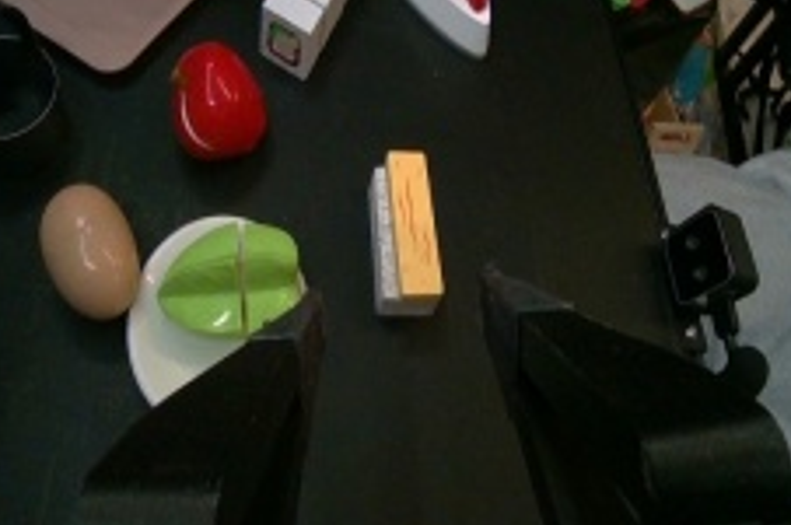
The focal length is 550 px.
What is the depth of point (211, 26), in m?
0.410
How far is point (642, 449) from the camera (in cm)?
6.1
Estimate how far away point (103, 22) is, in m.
0.386
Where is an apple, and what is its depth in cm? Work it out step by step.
Pixel: (218, 110)
Opposite edges: (173, 101), (264, 101)
Size in pixels = 264 - 173 = 91 px
Physical size: about 5.6 cm
Distance = focal length * physical size / size in pixels = 550 * 5.6 / 91 = 33.8 cm
